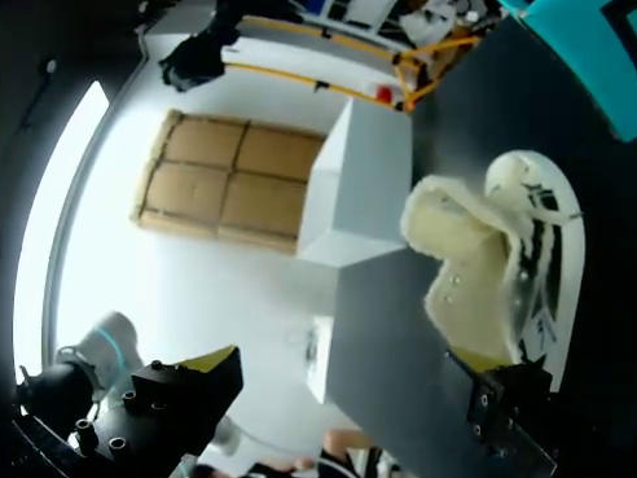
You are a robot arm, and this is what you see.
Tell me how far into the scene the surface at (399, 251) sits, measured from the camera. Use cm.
49.0
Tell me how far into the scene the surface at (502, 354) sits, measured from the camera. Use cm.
19.2
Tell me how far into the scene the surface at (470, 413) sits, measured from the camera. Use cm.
7.0
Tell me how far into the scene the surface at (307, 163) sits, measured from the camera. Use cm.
165.2
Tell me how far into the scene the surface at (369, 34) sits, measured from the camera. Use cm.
179.3
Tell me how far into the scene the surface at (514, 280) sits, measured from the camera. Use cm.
13.8
